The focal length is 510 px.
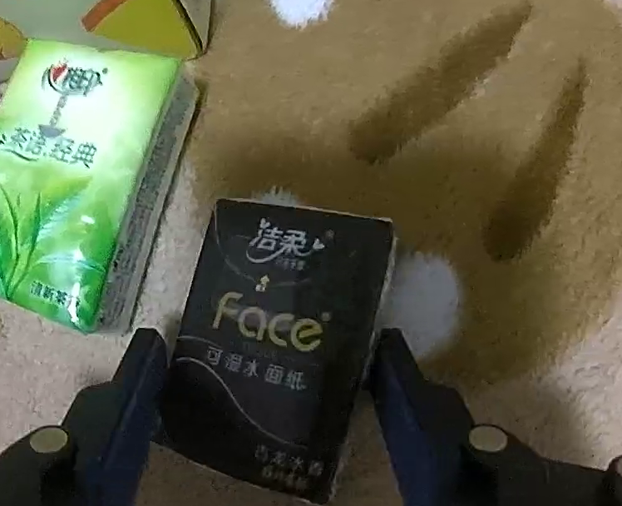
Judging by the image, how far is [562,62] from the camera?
0.14 metres

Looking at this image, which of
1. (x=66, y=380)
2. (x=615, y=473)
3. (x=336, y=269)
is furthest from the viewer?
(x=66, y=380)

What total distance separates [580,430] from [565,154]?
7.7 centimetres

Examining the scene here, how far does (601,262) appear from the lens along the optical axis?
12.7cm

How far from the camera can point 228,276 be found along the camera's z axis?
0.395 feet

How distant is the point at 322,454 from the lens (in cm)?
10.3

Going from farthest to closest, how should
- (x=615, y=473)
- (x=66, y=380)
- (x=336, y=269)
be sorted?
(x=66, y=380), (x=336, y=269), (x=615, y=473)

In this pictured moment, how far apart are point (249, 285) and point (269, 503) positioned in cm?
5.7

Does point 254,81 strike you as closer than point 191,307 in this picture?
No

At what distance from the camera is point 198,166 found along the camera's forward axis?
0.476 feet

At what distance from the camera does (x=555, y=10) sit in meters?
0.14

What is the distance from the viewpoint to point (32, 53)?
125mm

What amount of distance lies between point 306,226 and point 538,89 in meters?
0.09

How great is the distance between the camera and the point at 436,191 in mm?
136

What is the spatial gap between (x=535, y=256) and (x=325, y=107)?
0.07m

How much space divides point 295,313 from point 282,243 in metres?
0.02

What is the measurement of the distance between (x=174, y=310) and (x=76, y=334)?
3.1 cm

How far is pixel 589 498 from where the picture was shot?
0.07 metres

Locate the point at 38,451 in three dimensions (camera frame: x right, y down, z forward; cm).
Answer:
(-4.4, 3.4, 7.2)

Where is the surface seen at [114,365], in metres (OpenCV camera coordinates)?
(-0.054, 0.032, 0.134)

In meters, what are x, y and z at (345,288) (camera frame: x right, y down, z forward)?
(0.008, 0.008, 0.111)

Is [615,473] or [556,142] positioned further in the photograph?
[556,142]

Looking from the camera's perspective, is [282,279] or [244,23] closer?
[282,279]
